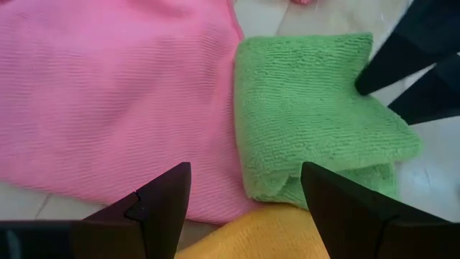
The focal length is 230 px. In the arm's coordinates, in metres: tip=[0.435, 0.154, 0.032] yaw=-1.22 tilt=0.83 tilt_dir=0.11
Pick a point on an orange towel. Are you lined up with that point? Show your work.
Orange towel: pixel (244, 241)
Going straight down, the gripper lands at: (228, 187)
Gap right in the picture ≈ 0.007 m
Gap up in the picture ≈ -0.030 m
Picture right, in the arm's axes = (cos(yaw), sin(yaw)) = (cos(-1.22), sin(-1.22)) = (0.344, -0.939)
Picture up, in the arm's axes = (-sin(yaw), cos(yaw)) = (0.939, 0.344)
Move = gap right × picture right + gap up × picture up = 0.007 × (0.344, -0.939) + (-0.030) × (0.939, 0.344) = (-0.026, -0.017) m
Target = tip + move = (0.435, 0.154) + (-0.026, -0.017) = (0.409, 0.137) m
Distance to move = √((-0.026)² + (-0.017)²) = 0.031 m
Lined up (within 0.02 m)? 0.031 ≥ 0.02, so no
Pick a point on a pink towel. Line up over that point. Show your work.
Pink towel: pixel (115, 101)
Going straight down, the gripper lands at: (228, 187)
Gap right in the picture ≈ -0.072 m
Gap up in the picture ≈ 0.045 m
Picture right, in the arm's axes = (cos(yaw), sin(yaw)) = (cos(-1.22), sin(-1.22)) = (0.344, -0.939)
Picture up, in the arm's axes = (-sin(yaw), cos(yaw)) = (0.939, 0.344)
Move = gap right × picture right + gap up × picture up = -0.072 × (0.344, -0.939) + 0.045 × (0.939, 0.344) = (0.017, 0.083) m
Target = tip + move = (0.435, 0.154) + (0.017, 0.083) = (0.452, 0.237) m
Distance to move = √(0.017² + 0.083²) = 0.085 m
Lined up already (within 0.02 m)? 0.085 ≥ 0.02, so no
